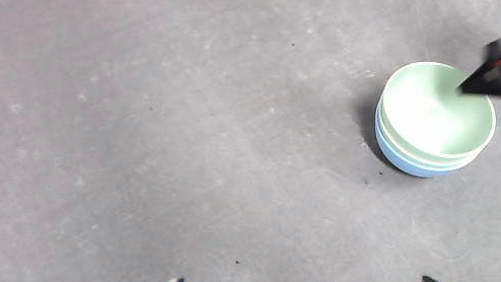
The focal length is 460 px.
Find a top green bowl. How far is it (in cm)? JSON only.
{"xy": [437, 121], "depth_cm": 58.5}
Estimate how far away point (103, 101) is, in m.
0.605
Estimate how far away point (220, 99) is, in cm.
62.5
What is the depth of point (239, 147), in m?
0.592
